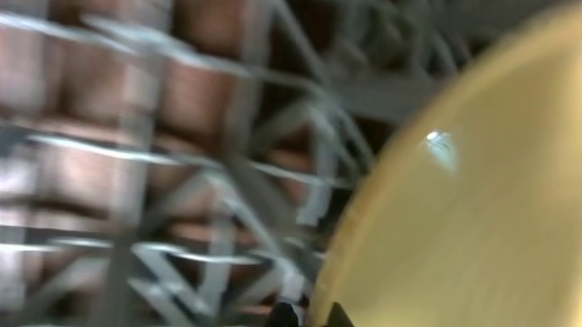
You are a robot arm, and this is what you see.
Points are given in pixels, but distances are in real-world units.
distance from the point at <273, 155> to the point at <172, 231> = 5 centimetres.
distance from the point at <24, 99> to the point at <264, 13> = 9 centimetres.
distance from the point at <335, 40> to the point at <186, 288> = 12 centimetres.
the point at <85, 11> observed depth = 15 centimetres.
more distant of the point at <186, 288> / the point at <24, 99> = The point at <186, 288>.
